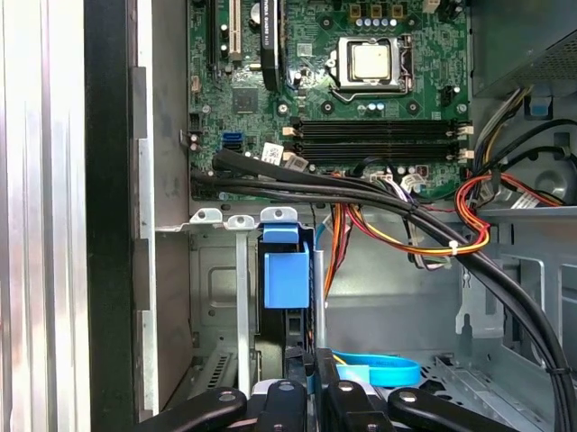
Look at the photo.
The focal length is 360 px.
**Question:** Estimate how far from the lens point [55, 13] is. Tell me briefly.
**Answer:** The depth is 32.0 cm.

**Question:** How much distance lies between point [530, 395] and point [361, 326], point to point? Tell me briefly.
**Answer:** Around 13.3 cm, point to point.

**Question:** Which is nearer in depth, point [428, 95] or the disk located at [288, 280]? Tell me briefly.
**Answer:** the disk located at [288, 280]

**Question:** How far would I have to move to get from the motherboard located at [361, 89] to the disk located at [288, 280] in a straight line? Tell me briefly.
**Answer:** Somewhere around 20.8 cm.

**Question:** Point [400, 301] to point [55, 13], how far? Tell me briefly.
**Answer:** They're about 41.0 cm apart.

